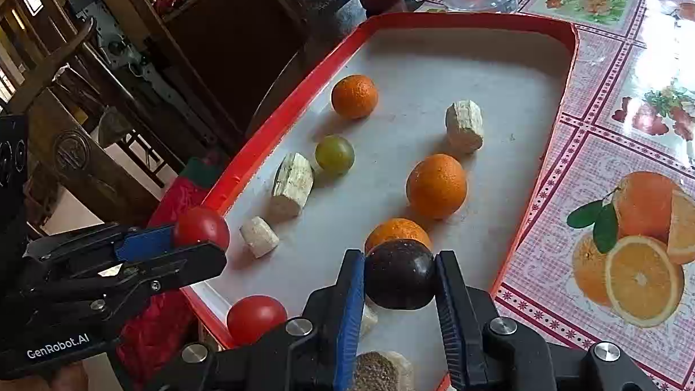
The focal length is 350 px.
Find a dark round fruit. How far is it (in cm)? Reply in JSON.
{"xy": [399, 267], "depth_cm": 11.2}
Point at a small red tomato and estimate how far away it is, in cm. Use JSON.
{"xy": [253, 316], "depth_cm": 16.4}
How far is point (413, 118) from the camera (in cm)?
25.9
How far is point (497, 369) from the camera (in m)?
0.070
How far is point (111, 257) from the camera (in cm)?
15.0
